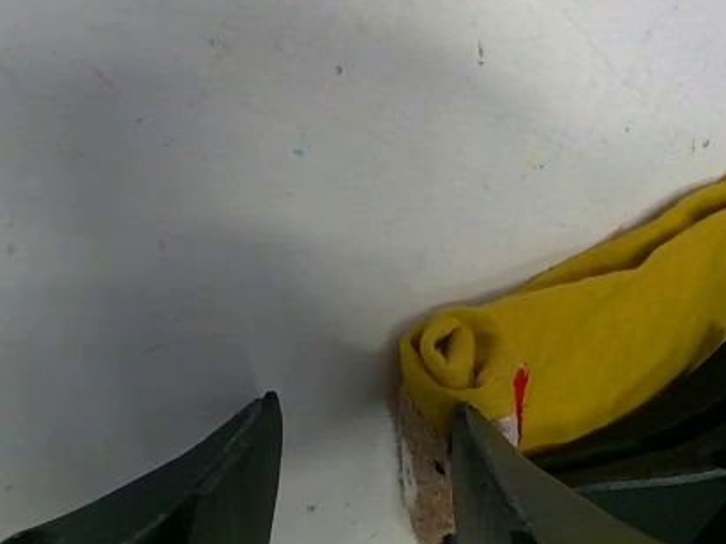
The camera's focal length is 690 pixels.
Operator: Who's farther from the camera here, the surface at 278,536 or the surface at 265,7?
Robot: The surface at 278,536.
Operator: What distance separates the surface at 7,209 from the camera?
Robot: Roughly 11.3 cm.
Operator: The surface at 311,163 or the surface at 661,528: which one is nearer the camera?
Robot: The surface at 311,163.
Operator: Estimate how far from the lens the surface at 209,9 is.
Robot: Roughly 12.0 cm.
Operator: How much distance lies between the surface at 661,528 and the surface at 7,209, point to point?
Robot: Roughly 18.0 cm.
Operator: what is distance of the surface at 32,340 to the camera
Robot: Roughly 12.2 cm.
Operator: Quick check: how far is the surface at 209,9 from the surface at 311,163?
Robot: Roughly 3.4 cm.
